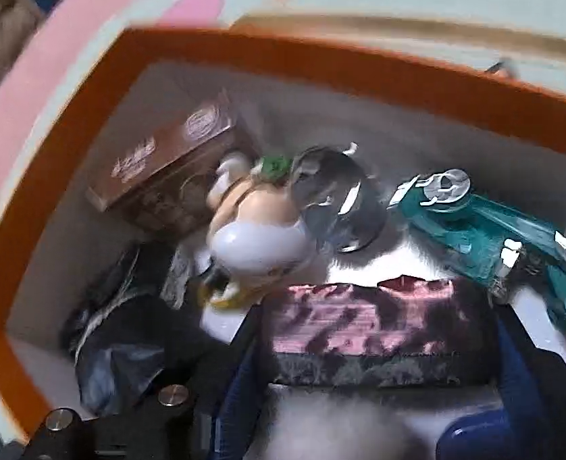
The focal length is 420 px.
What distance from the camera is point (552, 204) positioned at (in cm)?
10.3

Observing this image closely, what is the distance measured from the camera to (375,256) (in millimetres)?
145

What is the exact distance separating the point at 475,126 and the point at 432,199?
0.028 meters

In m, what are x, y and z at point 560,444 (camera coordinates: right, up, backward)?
(0.047, -0.041, -0.055)

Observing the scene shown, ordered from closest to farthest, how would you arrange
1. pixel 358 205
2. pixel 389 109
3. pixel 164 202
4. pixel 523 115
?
pixel 523 115 → pixel 389 109 → pixel 358 205 → pixel 164 202

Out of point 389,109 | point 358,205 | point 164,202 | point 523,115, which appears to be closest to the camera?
point 523,115

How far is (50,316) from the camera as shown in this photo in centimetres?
15.1

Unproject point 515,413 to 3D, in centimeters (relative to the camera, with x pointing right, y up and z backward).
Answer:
(5.1, -4.4, -7.8)

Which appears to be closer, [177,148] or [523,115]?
[523,115]

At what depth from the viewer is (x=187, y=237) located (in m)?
0.180

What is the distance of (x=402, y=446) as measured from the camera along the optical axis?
0.117 metres

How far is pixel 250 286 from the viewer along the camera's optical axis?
148mm

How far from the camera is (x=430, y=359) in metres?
0.092

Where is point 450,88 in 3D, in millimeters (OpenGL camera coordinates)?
(41, 36, -93)

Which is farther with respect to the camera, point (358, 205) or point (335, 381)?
point (358, 205)

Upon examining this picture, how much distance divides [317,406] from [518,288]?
7.9 centimetres

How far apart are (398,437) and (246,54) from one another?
0.446 feet

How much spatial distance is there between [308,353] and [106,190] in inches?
4.06

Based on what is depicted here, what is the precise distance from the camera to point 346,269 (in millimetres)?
148

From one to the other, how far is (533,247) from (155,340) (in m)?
0.116

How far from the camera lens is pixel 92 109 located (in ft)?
0.485

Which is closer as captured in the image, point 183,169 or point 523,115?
point 523,115

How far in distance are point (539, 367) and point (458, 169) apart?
6.6cm
